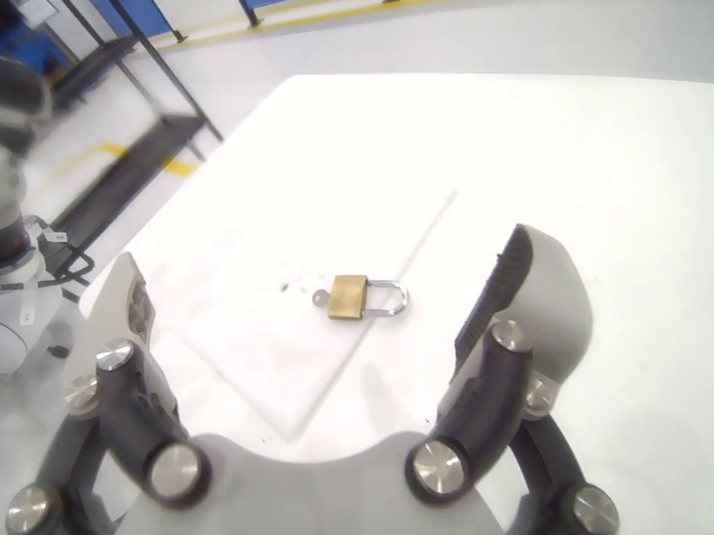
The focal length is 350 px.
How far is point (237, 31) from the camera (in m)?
3.051
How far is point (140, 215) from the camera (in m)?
1.869
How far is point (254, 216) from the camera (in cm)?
48.9
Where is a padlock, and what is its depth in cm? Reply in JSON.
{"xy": [345, 302], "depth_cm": 33.9}
